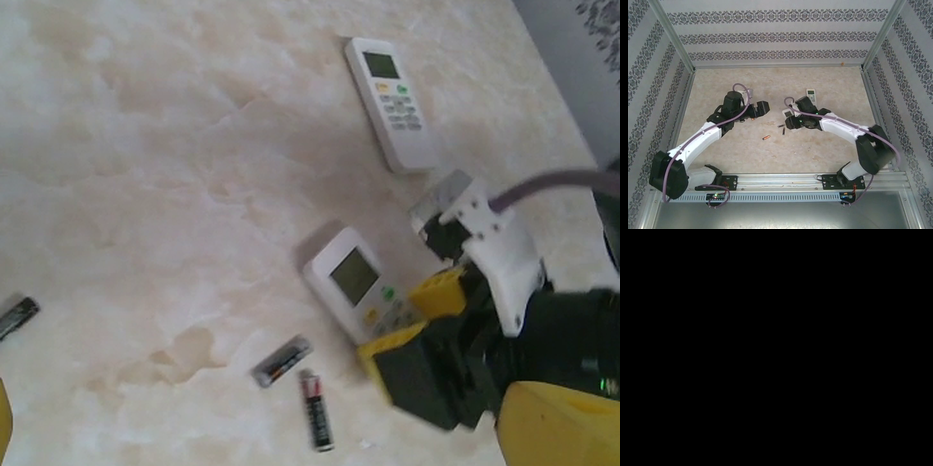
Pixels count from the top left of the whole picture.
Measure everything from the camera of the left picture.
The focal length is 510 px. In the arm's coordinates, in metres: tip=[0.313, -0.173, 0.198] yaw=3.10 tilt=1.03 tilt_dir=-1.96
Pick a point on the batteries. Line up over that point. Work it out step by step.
Batteries: pixel (283, 359)
Going straight down, the gripper lands at: (61, 451)
Offset right in the picture ~ 0.119 m
Offset up in the picture ~ 0.054 m
Picture right, in the arm's axes = (cos(yaw), sin(yaw)) = (cos(3.10), sin(3.10)) = (-0.999, 0.042)
Picture up, in the arm's axes = (-sin(yaw), cos(yaw)) = (-0.042, -0.999)
Move = offset right * picture right + offset up * picture up = 0.119 * (-0.999, 0.042) + 0.054 * (-0.042, -0.999) = (-0.121, -0.049) m
Goal = tip + move = (0.313, -0.173) + (-0.121, -0.049) = (0.192, -0.222) m
Length of the move = sqrt((-0.121)**2 + (-0.049)**2) = 0.131 m
Lined up before the move (within 0.02 m)? 0.131 >= 0.02, so no
